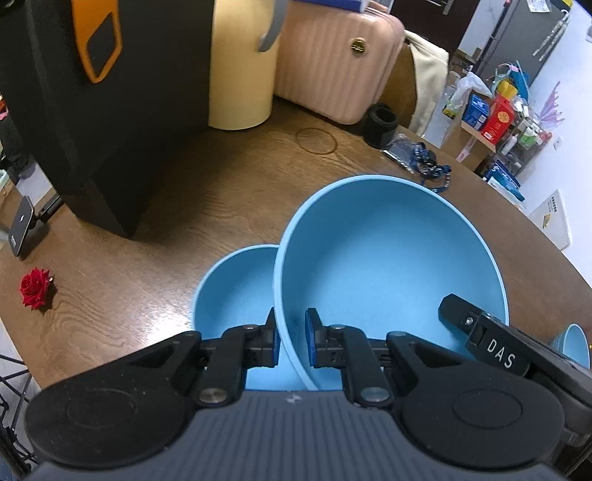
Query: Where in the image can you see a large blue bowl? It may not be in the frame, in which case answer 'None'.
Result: (389,259)
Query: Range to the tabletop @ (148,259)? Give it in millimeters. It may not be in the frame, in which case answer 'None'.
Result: approximately 331 mm
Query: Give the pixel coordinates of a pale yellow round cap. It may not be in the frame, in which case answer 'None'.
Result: None
